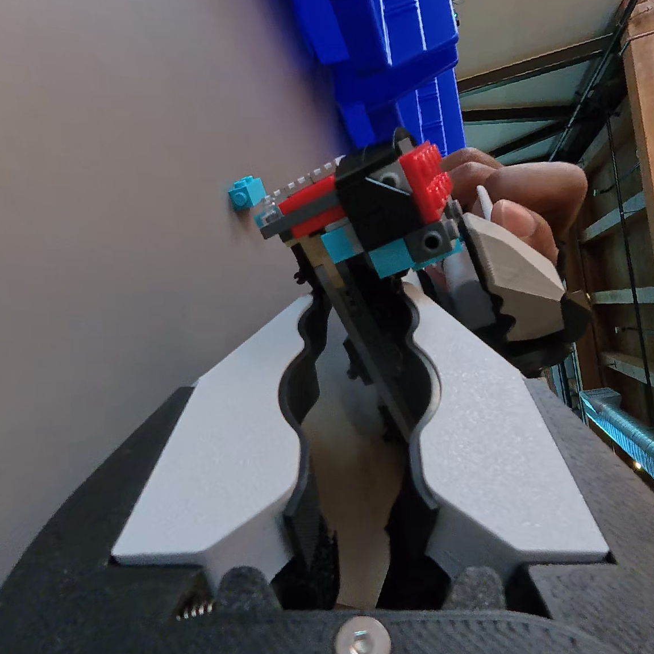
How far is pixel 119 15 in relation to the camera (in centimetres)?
13.9

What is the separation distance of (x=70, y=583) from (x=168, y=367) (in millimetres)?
73

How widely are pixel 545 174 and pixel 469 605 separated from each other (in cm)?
22.6

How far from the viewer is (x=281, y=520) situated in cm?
6.9

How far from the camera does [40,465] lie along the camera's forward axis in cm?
9.1

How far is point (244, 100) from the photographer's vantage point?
0.700ft

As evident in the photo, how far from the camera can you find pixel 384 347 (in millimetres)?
132

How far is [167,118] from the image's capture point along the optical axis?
0.501ft

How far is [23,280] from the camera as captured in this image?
9.6 centimetres

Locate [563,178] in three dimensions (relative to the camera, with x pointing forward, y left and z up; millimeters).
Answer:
(227, -122, 76)

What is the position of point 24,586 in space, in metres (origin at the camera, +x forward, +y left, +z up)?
(0.062, 0.039, -0.034)

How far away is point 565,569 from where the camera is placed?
0.06m

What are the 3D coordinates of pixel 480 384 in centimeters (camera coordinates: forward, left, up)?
(9.1, -3.2, -1.2)

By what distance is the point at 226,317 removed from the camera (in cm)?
16.5
